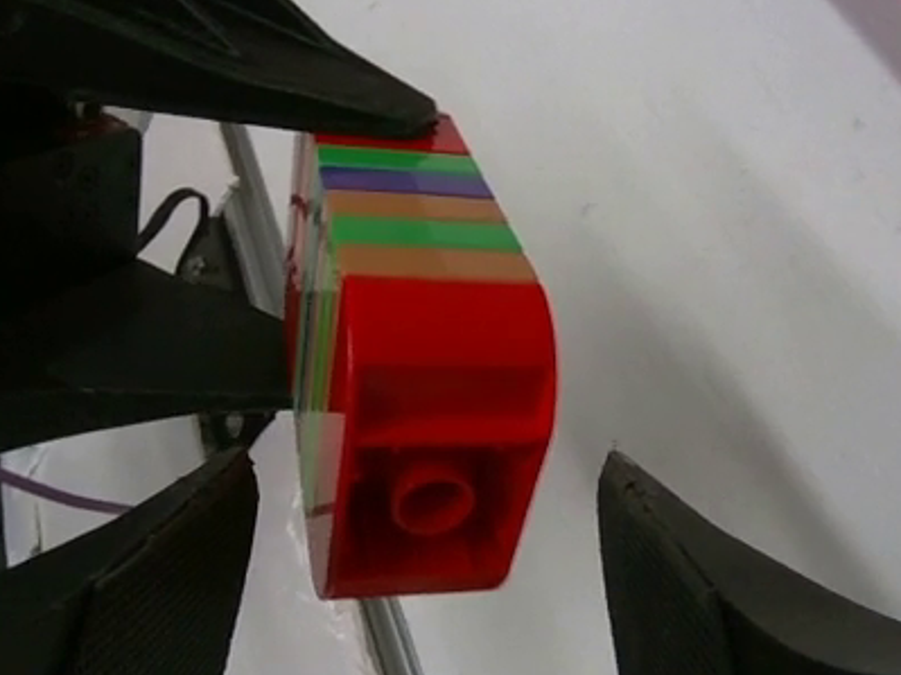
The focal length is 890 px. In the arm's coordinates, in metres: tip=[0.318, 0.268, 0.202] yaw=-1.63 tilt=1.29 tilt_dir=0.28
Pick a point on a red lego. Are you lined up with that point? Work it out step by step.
Red lego: pixel (421, 328)
Spot straight below the gripper: (426, 468)
Offset right in the picture ≈ 0.021 m
Offset up in the picture ≈ 0.016 m
Picture right, in the arm's axes = (cos(yaw), sin(yaw)) = (cos(-1.63), sin(-1.63)) = (-0.059, -0.998)
Picture up, in the arm's axes = (-sin(yaw), cos(yaw)) = (0.998, -0.059)
Move = offset right × picture right + offset up × picture up = 0.021 × (-0.059, -0.998) + 0.016 × (0.998, -0.059) = (0.015, -0.022) m
New position = tip + move = (0.318, 0.268) + (0.015, -0.022) = (0.333, 0.246) m
Distance to move = √(0.015² + (-0.022)²) = 0.027 m
Lined up (within 0.02 m)? 0.027 ≥ 0.02, so no
